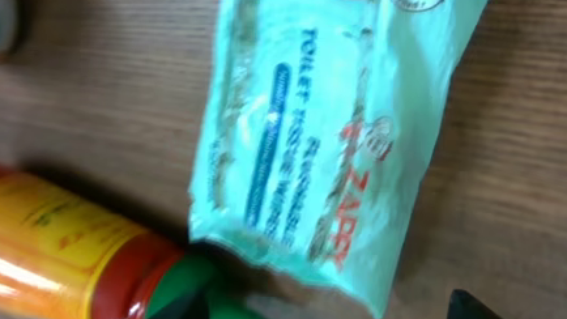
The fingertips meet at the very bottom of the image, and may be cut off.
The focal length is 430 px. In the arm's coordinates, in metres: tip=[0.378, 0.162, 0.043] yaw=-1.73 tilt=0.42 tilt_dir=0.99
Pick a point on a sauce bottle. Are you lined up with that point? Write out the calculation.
Sauce bottle: at (24, 251)
Going straight down, the gripper lands at: (363, 256)
Gap right in the image ≈ -0.129 m
Gap up in the image ≈ -0.019 m
Image right, in the arm's axes = (cos(yaw), sin(yaw)) = (cos(-1.73), sin(-1.73)) = (-0.159, -0.987)
Image up, in the arm's axes = (-sin(yaw), cos(yaw)) = (0.987, -0.159)
Move = gap right × image right + gap up × image up = -0.129 × (-0.159, -0.987) + (-0.019) × (0.987, -0.159) = (0.002, 0.130) m
Target = tip + move = (0.378, 0.162) + (0.002, 0.130) = (0.380, 0.292) m
Length of the move = √(0.002² + 0.130²) = 0.130 m
Lined up (within 0.02 m)? 0.130 ≥ 0.02, so no
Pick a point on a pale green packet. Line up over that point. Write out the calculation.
Pale green packet: at (354, 0)
Going straight down, the gripper lands at: (363, 256)
Gap right in the image ≈ -0.003 m
Gap up in the image ≈ 0.068 m
Image right, in the arm's axes = (cos(yaw), sin(yaw)) = (cos(-1.73), sin(-1.73)) = (-0.159, -0.987)
Image up, in the arm's axes = (-sin(yaw), cos(yaw)) = (0.987, -0.159)
Move = gap right × image right + gap up × image up = -0.003 × (-0.159, -0.987) + 0.068 × (0.987, -0.159) = (0.068, -0.008) m
Target = tip + move = (0.378, 0.162) + (0.068, -0.008) = (0.446, 0.154) m
Length of the move = √(0.068² + (-0.008)²) = 0.068 m
Already lined up (within 0.02 m)? 0.068 ≥ 0.02, so no
